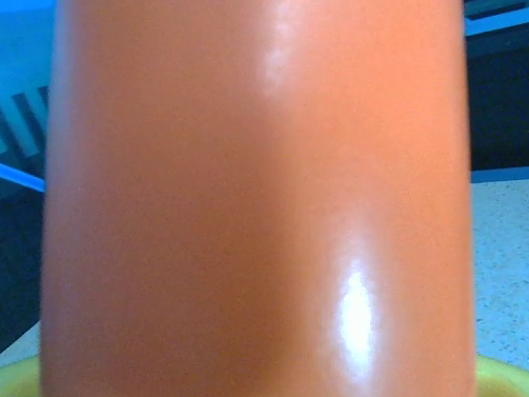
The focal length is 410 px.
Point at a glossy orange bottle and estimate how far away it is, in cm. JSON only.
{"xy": [258, 269], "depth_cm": 4.4}
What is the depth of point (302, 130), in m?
0.05
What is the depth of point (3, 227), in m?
0.55
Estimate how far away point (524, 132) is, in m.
0.59
